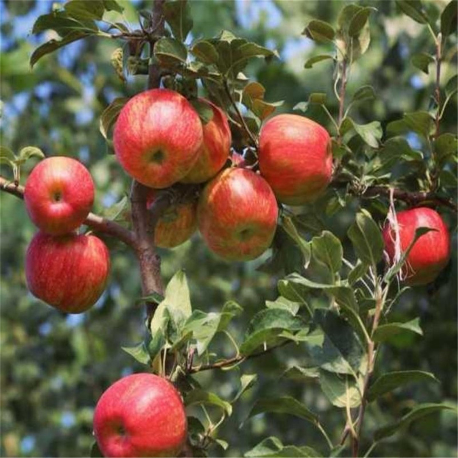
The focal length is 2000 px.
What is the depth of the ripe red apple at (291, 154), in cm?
179.3
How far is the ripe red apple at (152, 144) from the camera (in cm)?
170.1
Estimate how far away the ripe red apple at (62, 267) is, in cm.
175.8
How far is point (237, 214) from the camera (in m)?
1.76
